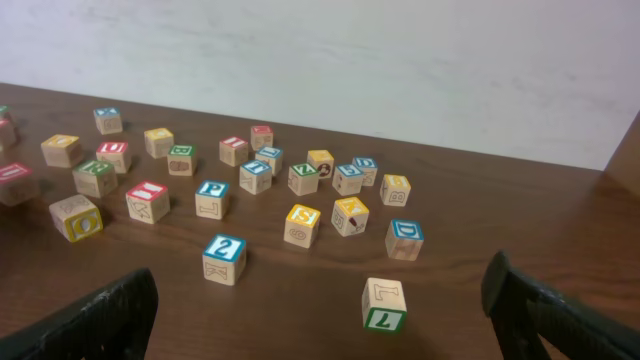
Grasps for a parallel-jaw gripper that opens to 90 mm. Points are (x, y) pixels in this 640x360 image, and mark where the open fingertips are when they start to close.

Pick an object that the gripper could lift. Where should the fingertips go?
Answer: [[285, 177], [315, 196]]

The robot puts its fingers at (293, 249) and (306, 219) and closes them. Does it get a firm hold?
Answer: Yes

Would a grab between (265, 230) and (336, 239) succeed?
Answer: Yes

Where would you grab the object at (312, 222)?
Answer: [[279, 226], [324, 241]]

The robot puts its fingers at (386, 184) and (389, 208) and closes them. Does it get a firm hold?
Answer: Yes

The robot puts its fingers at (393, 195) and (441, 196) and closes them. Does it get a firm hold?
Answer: No

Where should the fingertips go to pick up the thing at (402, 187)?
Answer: [[367, 196], [418, 197]]

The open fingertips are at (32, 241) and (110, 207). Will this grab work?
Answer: Yes

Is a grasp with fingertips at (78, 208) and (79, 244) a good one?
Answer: Yes

